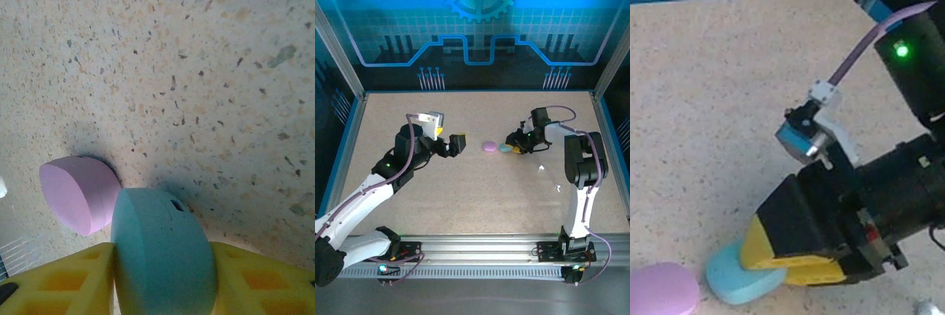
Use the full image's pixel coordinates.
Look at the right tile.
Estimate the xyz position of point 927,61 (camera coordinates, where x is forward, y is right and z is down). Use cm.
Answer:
(37.9, 8.7, -6.1)

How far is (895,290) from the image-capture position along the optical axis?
0.500 m

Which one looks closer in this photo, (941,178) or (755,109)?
(941,178)

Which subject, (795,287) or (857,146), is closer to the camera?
(795,287)

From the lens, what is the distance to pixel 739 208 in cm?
48.7

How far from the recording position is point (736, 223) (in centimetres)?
47.5

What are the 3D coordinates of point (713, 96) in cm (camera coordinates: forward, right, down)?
(57.2, -7.5, -6.1)

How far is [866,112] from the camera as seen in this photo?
0.661 metres

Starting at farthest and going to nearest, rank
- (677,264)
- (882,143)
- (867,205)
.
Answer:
(882,143) → (677,264) → (867,205)

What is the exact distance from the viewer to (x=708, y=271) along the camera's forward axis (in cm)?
40.6

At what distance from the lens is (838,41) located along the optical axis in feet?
2.447

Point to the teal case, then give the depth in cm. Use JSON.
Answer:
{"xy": [727, 279], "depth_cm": 40.4}

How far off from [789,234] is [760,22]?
1.275 feet

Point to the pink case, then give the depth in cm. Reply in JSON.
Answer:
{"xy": [655, 297], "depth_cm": 36.9}

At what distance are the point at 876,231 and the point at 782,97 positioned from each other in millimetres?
275

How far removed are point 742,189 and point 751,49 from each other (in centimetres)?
21.4

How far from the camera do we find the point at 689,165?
495 mm

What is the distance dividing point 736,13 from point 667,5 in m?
0.089

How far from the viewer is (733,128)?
21.73 inches
